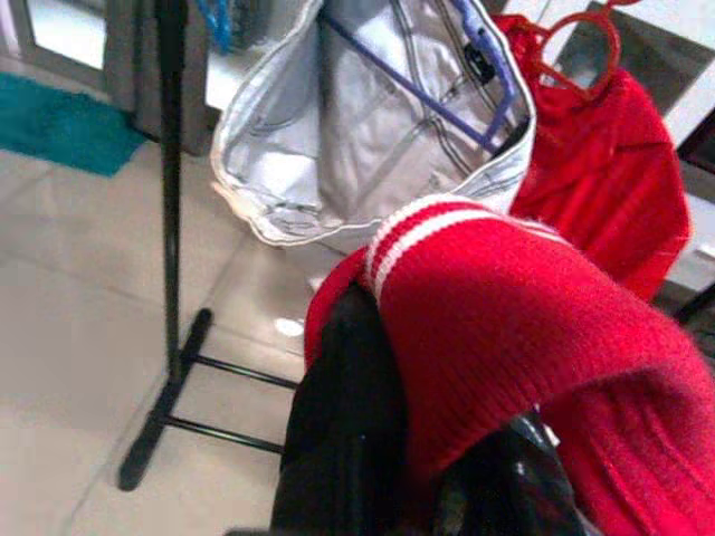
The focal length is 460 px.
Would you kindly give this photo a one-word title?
Laundry
Relative to the camera, is the point at (617, 94) farther off than the point at (380, 199)? Answer yes or no.
no
distance camera the striped cuff seen at (446, 225)
Tell me briefly.
Somewhere near 65 mm.
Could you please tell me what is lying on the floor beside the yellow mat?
The mat is actually teal.
what is distance of the point at (446, 150) to the camera
Answer in a sentence.
The point at (446, 150) sits about 409 mm away.
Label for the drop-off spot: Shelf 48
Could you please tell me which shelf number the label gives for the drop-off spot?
The label gives shelf number 48.
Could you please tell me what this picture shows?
A black gripper is near a red knitted item with white stripes, with clothes on hangers and a black metal rack standing on a tiled floor.
